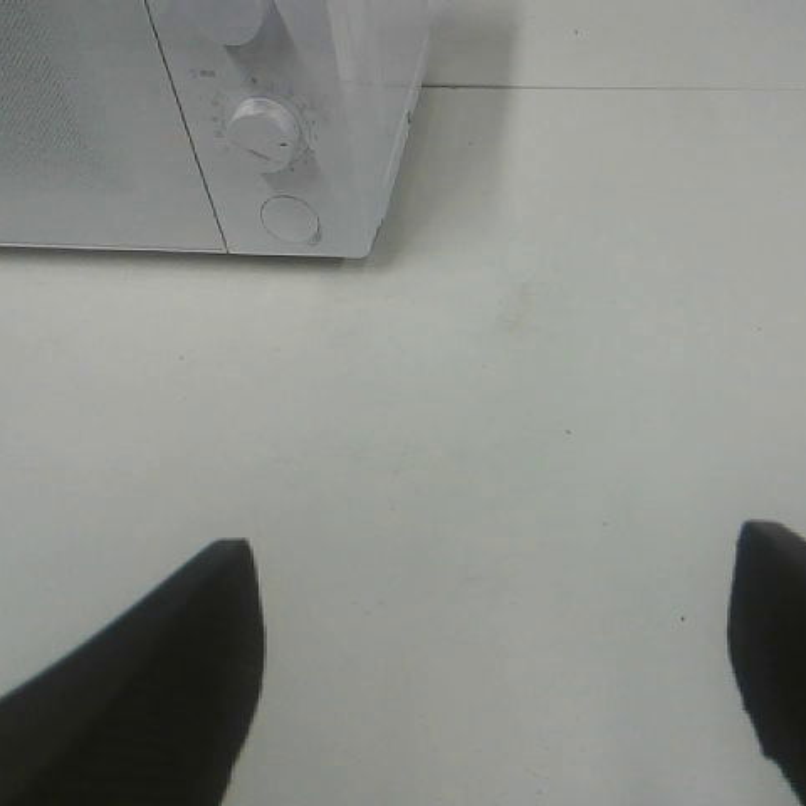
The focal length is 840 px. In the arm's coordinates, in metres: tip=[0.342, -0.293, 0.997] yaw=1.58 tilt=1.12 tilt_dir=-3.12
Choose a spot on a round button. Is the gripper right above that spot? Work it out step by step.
Round button: at (289, 219)
Spot straight below the gripper: below the image
Offset right in the image: about -0.113 m
Offset up in the image: about 0.354 m
Image right, in the arm's axes = (cos(yaw), sin(yaw)) = (cos(1.58), sin(1.58)) = (-0.009, 1.000)
Image up, in the arm's axes = (-sin(yaw), cos(yaw)) = (-1.000, -0.009)
Move = offset right * image right + offset up * image up = -0.113 * (-0.009, 1.000) + 0.354 * (-1.000, -0.009) = (-0.353, -0.116) m
Target = tip + move = (0.342, -0.293) + (-0.353, -0.116) = (-0.011, -0.409) m
Distance to move = sqrt((-0.353)^2 + (-0.116)^2) = 0.372 m
Lined up (within 0.02 m)? 0.372 >= 0.02, so no
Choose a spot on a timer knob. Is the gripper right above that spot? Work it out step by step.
Timer knob: at (264, 126)
Spot straight below the gripper: below the image
Offset right in the image: about -0.112 m
Offset up in the image: about 0.338 m
Image right, in the arm's axes = (cos(yaw), sin(yaw)) = (cos(1.58), sin(1.58)) = (-0.009, 1.000)
Image up, in the arm's axes = (-sin(yaw), cos(yaw)) = (-1.000, -0.009)
Move = offset right * image right + offset up * image up = -0.112 * (-0.009, 1.000) + 0.338 * (-1.000, -0.009) = (-0.337, -0.115) m
Target = tip + move = (0.342, -0.293) + (-0.337, -0.115) = (0.005, -0.408) m
Distance to move = sqrt((-0.337)^2 + (-0.115)^2) = 0.356 m
Lined up (within 0.02 m)? 0.356 >= 0.02, so no
